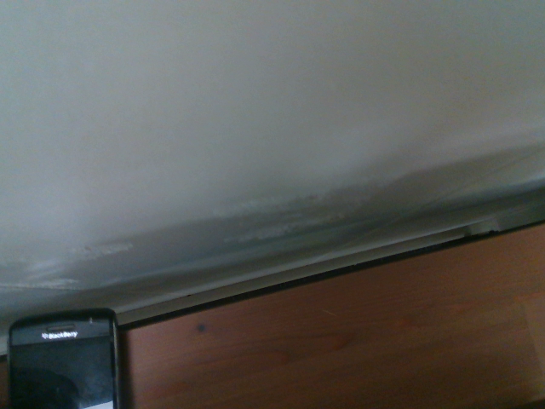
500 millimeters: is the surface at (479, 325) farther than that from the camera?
No
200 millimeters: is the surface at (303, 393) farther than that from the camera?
Yes
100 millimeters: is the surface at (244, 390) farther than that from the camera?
Yes
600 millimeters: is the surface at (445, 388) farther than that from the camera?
No
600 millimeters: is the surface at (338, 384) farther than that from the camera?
No
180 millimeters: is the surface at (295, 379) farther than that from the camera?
Yes
